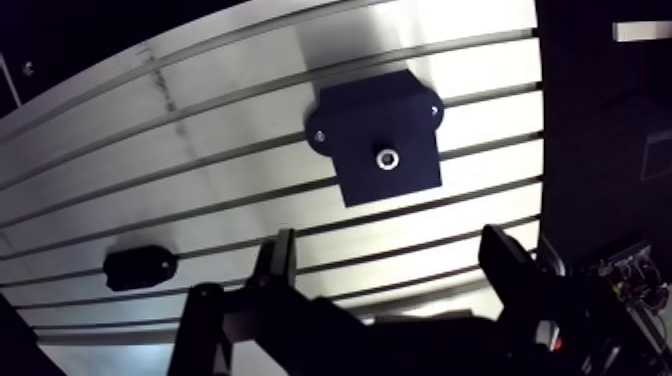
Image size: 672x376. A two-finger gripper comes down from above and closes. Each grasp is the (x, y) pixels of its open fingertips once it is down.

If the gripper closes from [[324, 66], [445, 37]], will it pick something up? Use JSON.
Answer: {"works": false, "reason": "misses"}

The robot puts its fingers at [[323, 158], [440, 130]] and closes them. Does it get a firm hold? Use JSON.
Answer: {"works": true}

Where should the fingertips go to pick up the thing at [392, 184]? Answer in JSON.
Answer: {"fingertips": [[322, 154], [440, 128]]}

